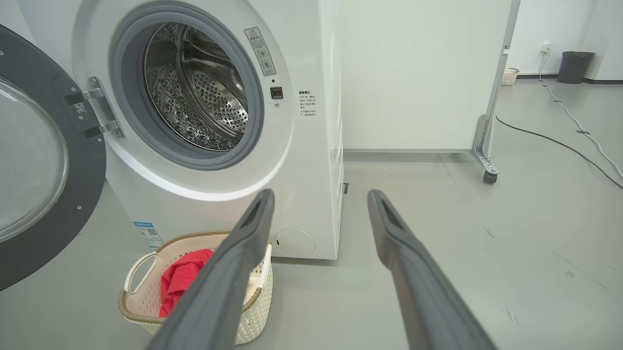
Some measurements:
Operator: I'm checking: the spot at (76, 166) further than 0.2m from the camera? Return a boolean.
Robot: True
